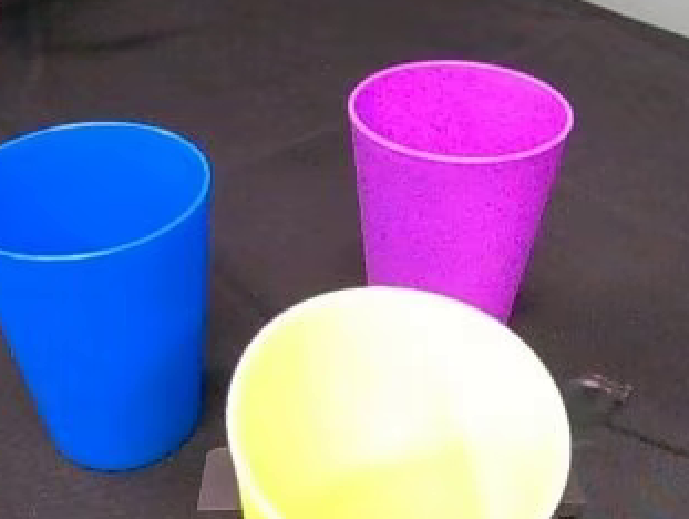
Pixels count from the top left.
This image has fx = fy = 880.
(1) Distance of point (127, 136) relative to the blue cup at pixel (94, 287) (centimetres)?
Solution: Approx. 6.0 centimetres.
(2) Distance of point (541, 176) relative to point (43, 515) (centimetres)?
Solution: Approx. 16.1 centimetres.
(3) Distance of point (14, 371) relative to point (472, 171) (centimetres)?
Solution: Approx. 15.8 centimetres.
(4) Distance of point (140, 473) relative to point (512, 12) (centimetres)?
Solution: Approx. 39.2 centimetres.
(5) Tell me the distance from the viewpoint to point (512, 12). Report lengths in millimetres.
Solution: Approx. 532 millimetres.
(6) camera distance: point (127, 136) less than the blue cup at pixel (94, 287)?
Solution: No.
